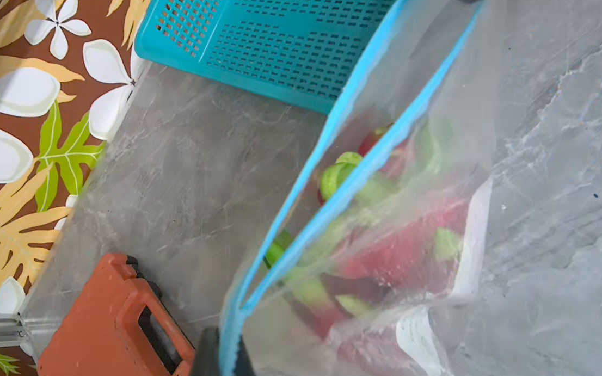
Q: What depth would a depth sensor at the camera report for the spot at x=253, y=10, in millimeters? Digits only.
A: 527
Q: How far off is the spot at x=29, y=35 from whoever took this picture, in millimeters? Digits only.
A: 446
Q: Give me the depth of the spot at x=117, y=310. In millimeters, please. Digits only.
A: 429
